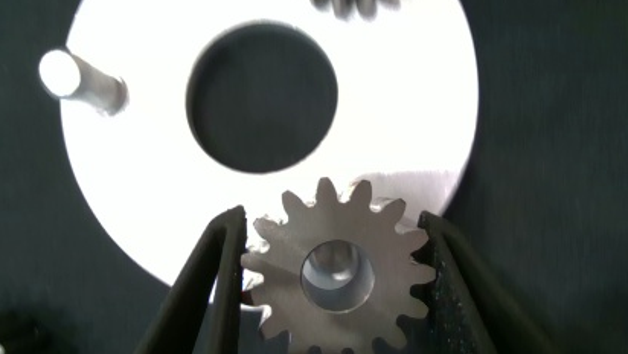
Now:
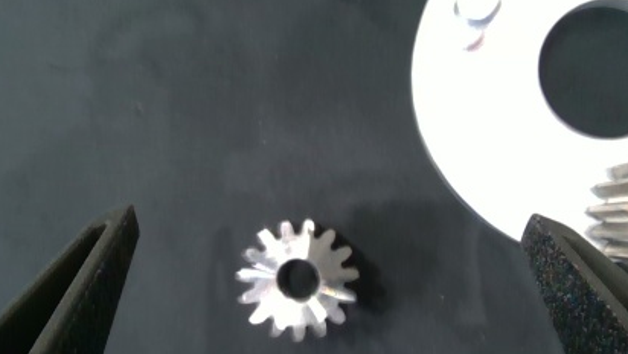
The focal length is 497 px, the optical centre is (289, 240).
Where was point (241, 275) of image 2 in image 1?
out of view
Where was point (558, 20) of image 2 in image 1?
[198, 59]
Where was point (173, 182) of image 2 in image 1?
out of view
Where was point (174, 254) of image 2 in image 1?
out of view
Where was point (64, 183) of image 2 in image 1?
out of view
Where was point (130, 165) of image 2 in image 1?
out of view
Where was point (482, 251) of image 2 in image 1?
hidden
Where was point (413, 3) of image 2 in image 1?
hidden
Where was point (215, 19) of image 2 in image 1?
out of view
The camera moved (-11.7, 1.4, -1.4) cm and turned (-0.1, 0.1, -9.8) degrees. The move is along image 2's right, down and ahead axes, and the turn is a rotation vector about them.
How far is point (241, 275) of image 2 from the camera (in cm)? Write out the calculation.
Match in image 1: out of view, so can't triangulate
Depth by eye ≈ 17.3 cm
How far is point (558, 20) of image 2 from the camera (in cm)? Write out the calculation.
Match in image 1: (198, 59)
Lens distortion: small
With the camera's turn undone = (198, 59) rotated by (0.1, -0.1, 9.8) degrees = (229, 45)
Parallax in x = 229 - 558 = -329 px
Pixels from centre = 229 - 289 = -60 px
Depth = (focal length × move right - pixels from centre × move ahead) / parallax = (497 × (-11.7) - (-60) × (-1.4)) / (-329) = (-5814.9 - 84) / (-329) = -5898.9 / (-329) = 17.9 cm
